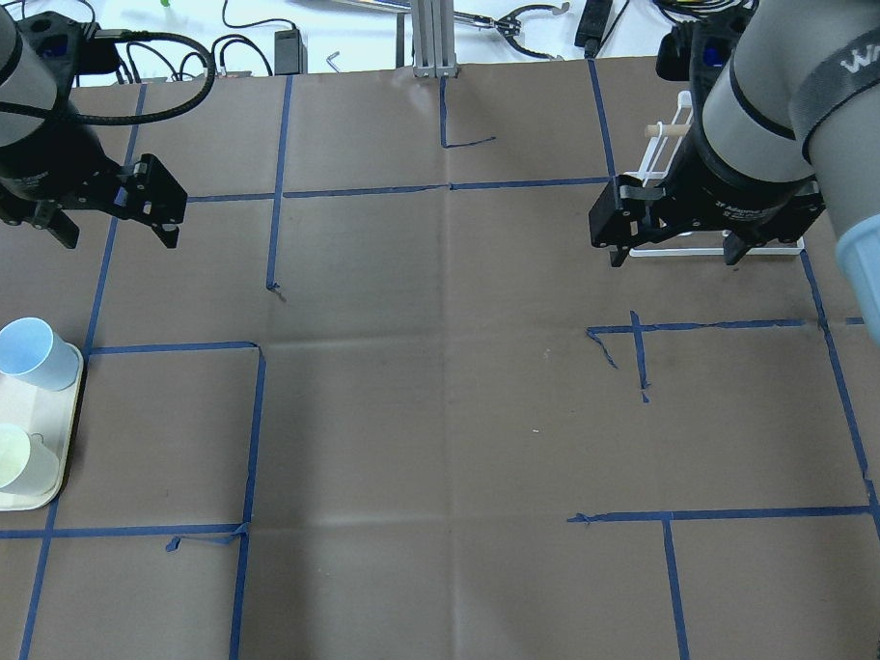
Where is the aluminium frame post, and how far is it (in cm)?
(435, 56), 103.2 cm
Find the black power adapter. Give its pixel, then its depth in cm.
(290, 54), 120.3 cm
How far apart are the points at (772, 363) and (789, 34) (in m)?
0.637
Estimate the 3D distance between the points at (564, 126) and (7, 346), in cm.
82.3
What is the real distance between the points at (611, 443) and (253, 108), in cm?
74.8
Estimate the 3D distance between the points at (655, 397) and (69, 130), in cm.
67.9
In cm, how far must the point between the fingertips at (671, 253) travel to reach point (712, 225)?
12.3
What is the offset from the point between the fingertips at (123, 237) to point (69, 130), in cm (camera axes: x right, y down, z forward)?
2.8, -5.1, -14.1
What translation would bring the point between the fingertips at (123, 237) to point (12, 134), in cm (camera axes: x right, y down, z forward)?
1.1, -3.6, -17.7
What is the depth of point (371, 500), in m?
0.799
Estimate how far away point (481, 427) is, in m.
0.832
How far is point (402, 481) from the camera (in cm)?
80.6
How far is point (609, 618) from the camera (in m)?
0.737
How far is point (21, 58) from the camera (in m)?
0.409
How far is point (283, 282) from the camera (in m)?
0.934
